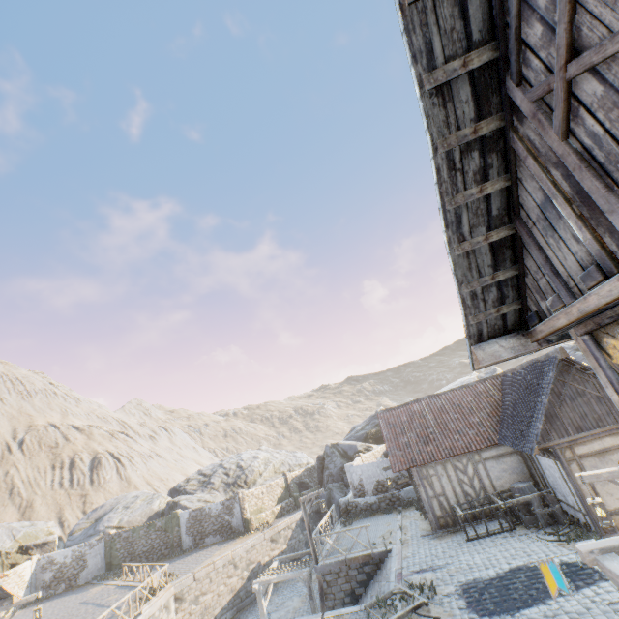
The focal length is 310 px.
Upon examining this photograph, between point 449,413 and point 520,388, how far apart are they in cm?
437

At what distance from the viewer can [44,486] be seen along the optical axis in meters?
48.4

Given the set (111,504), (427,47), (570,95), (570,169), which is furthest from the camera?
(111,504)

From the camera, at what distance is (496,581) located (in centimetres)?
985

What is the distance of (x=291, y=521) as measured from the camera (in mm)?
26641

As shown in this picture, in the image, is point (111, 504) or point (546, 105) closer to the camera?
point (546, 105)

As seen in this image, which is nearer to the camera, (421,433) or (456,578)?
(456,578)

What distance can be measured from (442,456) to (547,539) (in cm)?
486

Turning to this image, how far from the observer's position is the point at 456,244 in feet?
10.2

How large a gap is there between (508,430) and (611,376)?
555 inches

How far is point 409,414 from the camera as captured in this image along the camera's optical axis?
18734mm

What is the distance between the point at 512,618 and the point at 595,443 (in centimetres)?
663

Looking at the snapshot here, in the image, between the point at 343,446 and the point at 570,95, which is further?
the point at 343,446

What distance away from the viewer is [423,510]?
56.0 ft

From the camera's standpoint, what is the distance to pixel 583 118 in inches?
75.7

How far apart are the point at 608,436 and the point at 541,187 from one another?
13464 millimetres

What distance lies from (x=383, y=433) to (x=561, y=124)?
18.5 m

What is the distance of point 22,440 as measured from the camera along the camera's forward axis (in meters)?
57.5

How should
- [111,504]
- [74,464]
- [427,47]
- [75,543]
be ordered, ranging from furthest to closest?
1. [74,464]
2. [111,504]
3. [75,543]
4. [427,47]

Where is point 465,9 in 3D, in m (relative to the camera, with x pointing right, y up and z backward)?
(1.14, 2.18, -2.25)

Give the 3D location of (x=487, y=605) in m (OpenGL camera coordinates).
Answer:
(5.13, -8.52, -8.89)

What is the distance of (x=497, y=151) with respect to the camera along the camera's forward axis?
2707 millimetres

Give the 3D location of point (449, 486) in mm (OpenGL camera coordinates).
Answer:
(6907, -8772, -15297)
